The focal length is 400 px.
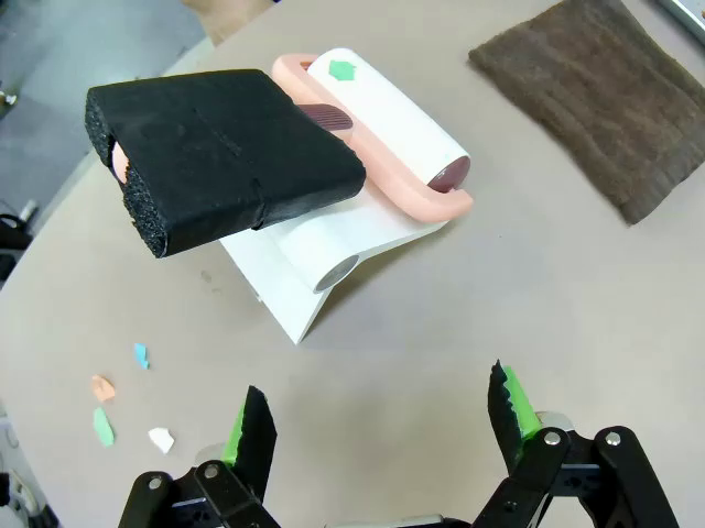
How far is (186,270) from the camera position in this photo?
10.33 inches

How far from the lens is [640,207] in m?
0.210

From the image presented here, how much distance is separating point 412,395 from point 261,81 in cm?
18.9

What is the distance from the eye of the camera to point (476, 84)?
0.815ft

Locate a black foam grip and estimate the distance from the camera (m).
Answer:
(219, 154), 0.119 m

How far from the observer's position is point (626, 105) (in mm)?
219

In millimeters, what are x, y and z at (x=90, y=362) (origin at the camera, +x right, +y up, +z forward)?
(-219, -63, 268)

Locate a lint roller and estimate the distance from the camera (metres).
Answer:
(380,114), 0.189 metres

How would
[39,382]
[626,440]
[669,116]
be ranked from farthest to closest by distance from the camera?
[39,382] → [669,116] → [626,440]

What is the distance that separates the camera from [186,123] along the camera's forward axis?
0.394 ft

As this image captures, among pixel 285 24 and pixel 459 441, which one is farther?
pixel 285 24

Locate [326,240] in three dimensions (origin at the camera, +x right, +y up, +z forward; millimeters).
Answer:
(-13, 17, 153)

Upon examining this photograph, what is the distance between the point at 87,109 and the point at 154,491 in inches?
5.13

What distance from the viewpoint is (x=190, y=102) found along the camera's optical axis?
127mm

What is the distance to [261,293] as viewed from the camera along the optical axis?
9.61 inches

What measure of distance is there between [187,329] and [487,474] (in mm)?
220

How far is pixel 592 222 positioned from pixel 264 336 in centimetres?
22.6

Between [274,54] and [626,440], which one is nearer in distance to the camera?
[626,440]

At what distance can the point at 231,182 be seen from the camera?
0.377ft
